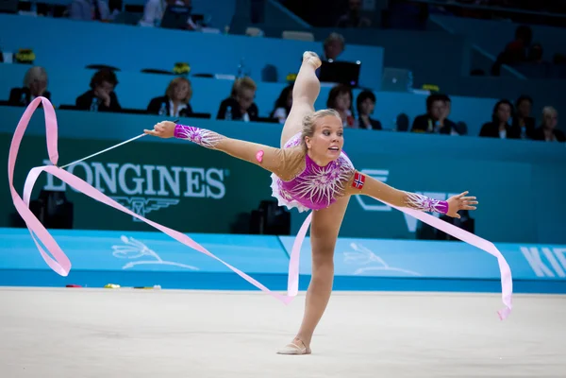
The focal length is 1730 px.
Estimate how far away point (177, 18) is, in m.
20.578
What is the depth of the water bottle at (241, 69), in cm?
1981.2
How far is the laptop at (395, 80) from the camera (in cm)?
2048.4
